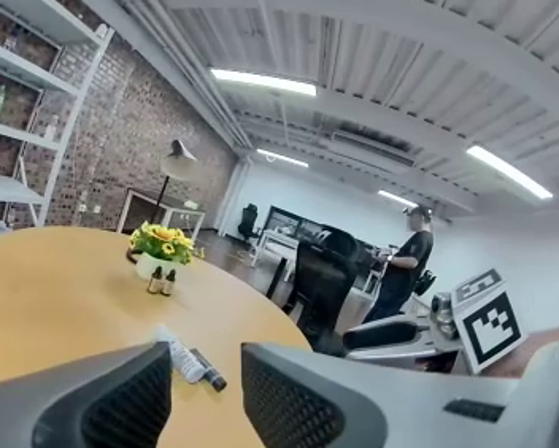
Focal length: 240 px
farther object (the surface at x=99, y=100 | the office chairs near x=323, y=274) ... surface at x=99, y=100
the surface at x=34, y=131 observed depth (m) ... 1.29
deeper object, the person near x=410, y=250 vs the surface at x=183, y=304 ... person near x=410, y=250
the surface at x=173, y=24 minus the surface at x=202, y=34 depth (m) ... -0.61
